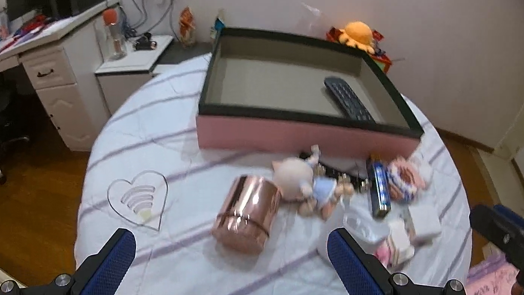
If the black remote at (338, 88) were pushed toward the left edge of the photo, would it get horizontally farther from the rose-gold cup?
A. no B. yes
A.

If the camera may only move in a straight line, which of the rose-gold cup or the black remote is the shorter trip to bump?
A. the black remote B. the rose-gold cup
B.

If an outpainting tool extended the scene outward past the black remote, away from the rose-gold cup, which border would grow, left or right?
A. left B. right
B.

If a level laser beam moves upward across the image from its bottom, which of the rose-gold cup or the black remote does it cross first?
A. the black remote B. the rose-gold cup
B.

With y measured upward from the image's bottom edge, which of the black remote or the rose-gold cup comes first when sorting by y descending?
A. the black remote B. the rose-gold cup
A.

If someone denied that the black remote is nearer the camera than the rose-gold cup, would they be wrong or right?
A. right B. wrong
A.

